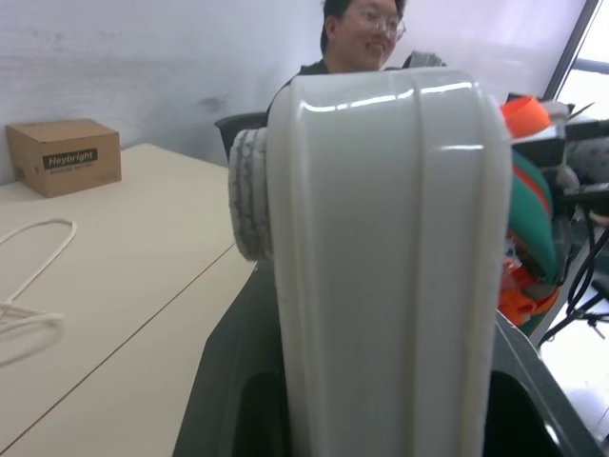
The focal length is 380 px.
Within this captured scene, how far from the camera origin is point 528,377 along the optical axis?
0.203 ft

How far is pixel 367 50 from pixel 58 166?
0.70 metres

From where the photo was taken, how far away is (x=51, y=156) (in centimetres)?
62.4

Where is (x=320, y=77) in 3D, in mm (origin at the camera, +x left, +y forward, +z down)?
(-3, 63, -26)

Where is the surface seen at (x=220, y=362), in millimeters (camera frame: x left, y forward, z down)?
(14, 61, 22)

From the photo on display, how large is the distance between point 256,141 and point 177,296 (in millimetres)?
435

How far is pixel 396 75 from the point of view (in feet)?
0.20

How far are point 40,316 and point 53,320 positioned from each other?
1.3 centimetres

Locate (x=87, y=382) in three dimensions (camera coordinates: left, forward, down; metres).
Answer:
(0.202, 0.345, 0.142)

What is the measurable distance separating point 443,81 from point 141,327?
42.7 centimetres

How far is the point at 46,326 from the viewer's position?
1.276ft

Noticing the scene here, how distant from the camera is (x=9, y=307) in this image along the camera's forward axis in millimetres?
394

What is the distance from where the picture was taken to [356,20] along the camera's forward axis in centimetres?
86.6

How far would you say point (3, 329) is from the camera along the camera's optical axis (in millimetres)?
372

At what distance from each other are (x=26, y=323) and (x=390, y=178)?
452mm

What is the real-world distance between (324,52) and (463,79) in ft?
3.15

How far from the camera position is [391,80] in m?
0.06

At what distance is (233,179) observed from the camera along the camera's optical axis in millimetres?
63
